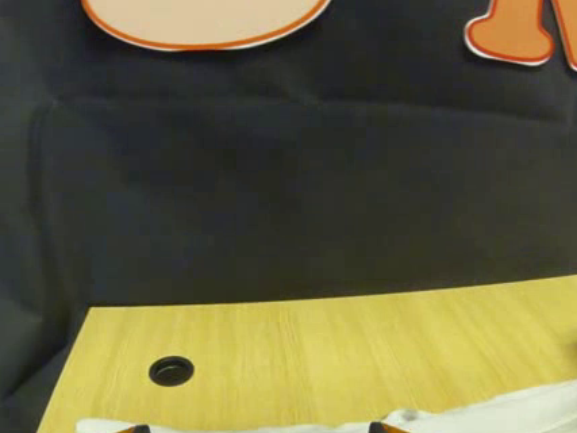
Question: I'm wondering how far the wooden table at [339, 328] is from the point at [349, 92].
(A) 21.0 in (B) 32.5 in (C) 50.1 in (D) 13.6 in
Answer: (D) 13.6 in

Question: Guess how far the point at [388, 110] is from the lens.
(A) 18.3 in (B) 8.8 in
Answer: (A) 18.3 in

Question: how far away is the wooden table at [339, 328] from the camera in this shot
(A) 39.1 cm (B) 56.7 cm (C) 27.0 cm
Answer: (B) 56.7 cm

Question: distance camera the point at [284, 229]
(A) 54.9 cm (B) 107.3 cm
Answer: (A) 54.9 cm

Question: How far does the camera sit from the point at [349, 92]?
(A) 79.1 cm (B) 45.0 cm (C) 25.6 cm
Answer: (B) 45.0 cm

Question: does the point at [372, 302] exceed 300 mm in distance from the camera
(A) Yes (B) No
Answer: (A) Yes

